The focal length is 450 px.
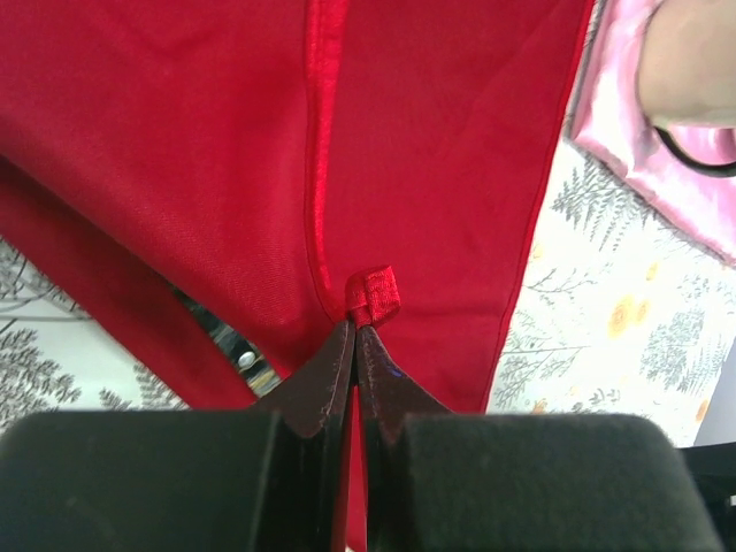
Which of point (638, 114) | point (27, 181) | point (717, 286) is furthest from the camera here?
point (717, 286)

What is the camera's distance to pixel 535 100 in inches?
9.75

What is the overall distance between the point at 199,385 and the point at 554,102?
9.45 inches

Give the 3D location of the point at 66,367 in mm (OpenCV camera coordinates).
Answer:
(-99, 29, 151)

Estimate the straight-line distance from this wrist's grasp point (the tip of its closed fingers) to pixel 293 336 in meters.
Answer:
0.038

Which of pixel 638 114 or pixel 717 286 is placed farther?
pixel 717 286

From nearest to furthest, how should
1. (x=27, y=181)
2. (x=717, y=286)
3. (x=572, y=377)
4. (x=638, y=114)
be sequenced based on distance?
(x=27, y=181), (x=638, y=114), (x=572, y=377), (x=717, y=286)

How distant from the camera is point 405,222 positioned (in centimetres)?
21.7

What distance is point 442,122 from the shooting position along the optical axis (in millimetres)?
215

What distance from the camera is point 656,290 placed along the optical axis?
0.415 metres

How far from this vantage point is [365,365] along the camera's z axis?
10.4 centimetres

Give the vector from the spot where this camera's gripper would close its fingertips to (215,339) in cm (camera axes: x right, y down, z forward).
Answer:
(-5.3, 0.5, 2.1)

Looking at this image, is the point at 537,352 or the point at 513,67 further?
the point at 537,352

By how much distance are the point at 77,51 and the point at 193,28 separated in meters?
0.035

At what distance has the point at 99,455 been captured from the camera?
0.101ft

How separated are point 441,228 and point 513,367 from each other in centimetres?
13.2

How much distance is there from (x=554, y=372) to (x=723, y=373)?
0.475 meters

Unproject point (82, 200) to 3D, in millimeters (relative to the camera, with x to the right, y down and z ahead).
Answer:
(-84, -24, 136)

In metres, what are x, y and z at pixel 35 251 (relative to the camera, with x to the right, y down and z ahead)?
(-0.098, -0.009, 0.135)

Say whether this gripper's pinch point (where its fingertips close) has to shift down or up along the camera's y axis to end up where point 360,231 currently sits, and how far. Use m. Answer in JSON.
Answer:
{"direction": "up", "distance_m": 0.040}

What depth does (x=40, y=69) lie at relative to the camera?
124 millimetres

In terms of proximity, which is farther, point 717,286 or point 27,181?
point 717,286

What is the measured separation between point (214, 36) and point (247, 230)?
6.5cm

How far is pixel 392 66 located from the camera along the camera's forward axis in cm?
19.1

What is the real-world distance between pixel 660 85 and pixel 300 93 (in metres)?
0.250

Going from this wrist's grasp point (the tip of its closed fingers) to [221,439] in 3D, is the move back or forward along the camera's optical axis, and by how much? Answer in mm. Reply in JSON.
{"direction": "back", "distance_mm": 118}

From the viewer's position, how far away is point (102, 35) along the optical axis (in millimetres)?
130
